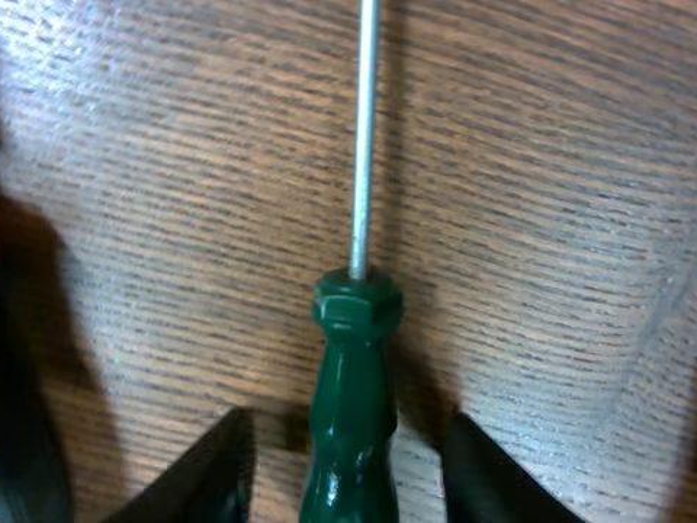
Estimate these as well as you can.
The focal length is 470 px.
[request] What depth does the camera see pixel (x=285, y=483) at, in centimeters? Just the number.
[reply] 10.3
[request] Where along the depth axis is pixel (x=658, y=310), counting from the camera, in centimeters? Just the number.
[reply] 8.8
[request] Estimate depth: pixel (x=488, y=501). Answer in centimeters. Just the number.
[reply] 6.4
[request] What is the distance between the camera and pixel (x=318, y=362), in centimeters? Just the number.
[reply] 9.3
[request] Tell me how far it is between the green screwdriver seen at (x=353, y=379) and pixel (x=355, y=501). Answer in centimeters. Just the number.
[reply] 2.3
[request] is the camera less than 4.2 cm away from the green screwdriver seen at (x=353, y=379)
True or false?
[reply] false
